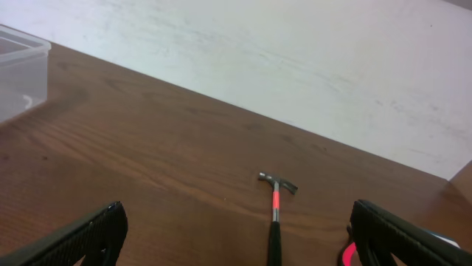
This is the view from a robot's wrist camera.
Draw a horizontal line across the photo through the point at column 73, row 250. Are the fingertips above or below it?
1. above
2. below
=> 1.
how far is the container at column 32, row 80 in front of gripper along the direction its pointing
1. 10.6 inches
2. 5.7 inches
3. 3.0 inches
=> 1.
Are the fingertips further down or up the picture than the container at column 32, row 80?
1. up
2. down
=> 2.
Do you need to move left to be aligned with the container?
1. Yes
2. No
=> 1.
